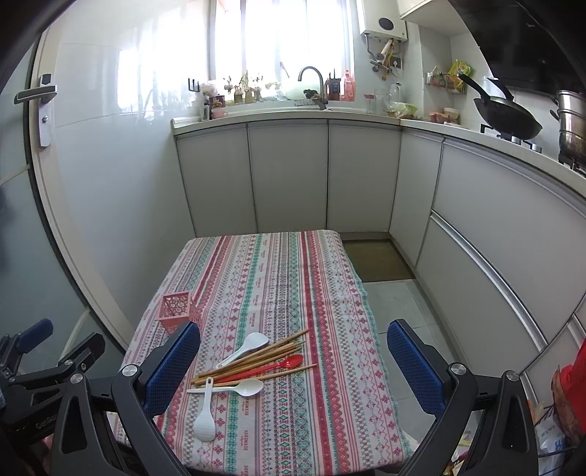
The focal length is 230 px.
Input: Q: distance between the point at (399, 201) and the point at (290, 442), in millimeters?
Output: 1228 millimeters
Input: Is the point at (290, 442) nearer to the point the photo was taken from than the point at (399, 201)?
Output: yes
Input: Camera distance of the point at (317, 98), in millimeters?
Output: 1199 millimeters
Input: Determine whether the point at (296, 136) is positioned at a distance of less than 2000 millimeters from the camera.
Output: yes
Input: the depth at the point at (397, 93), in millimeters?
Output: 1156 millimeters
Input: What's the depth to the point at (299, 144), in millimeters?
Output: 1039 millimeters
